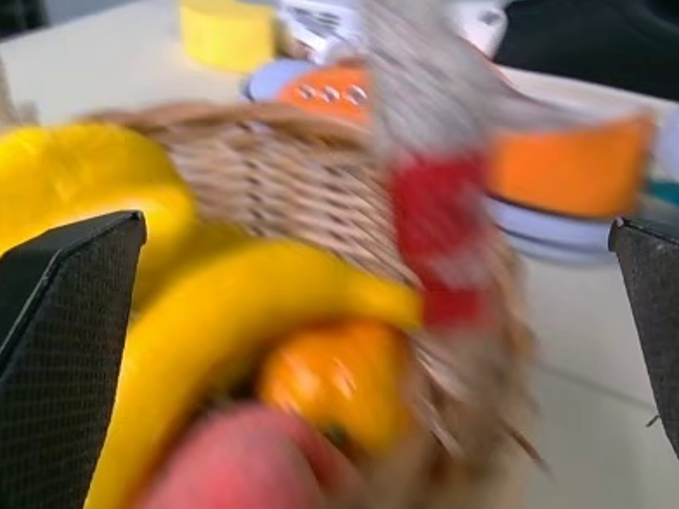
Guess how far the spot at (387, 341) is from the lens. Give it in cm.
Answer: about 21.8 cm
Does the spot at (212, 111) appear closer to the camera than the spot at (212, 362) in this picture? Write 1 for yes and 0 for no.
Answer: 0
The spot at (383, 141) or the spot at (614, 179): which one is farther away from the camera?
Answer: the spot at (614, 179)
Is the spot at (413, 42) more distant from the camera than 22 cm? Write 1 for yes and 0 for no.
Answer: 0
